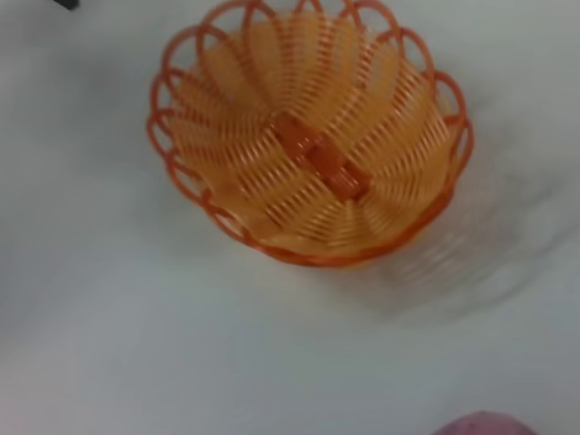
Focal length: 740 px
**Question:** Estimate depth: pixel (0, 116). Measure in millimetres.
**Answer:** Looks like 484 mm.

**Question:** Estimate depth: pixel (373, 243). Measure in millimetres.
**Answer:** Looks like 325 mm.

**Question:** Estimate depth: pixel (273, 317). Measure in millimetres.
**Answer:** Looks like 337 mm.

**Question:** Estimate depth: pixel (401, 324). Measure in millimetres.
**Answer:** Looks like 314 mm.

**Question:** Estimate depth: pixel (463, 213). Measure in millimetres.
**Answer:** Looks like 334 mm.

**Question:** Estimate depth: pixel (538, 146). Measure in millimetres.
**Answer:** Looks like 341 mm.

